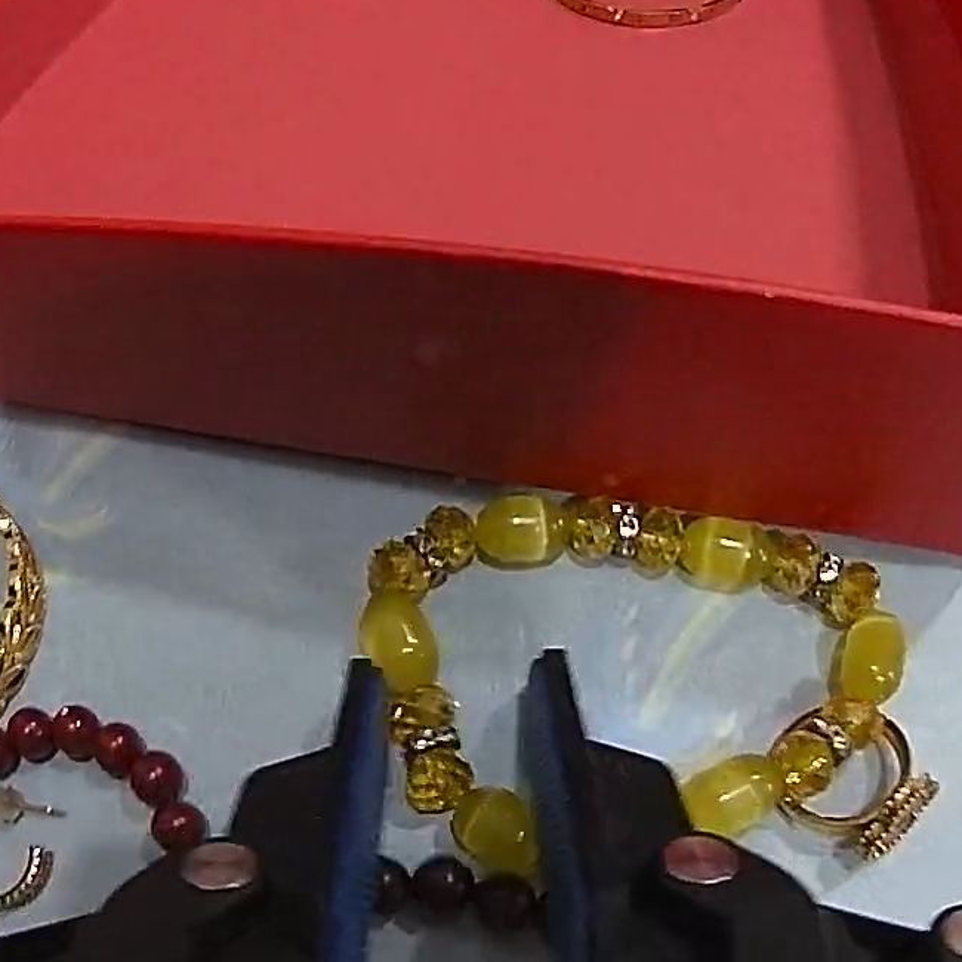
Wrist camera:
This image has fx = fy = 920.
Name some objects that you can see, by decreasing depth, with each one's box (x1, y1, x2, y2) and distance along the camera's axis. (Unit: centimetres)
1. gold bracelet: [357, 493, 938, 878]; 13.6 cm
2. gold ring: [778, 713, 938, 860]; 11.3 cm

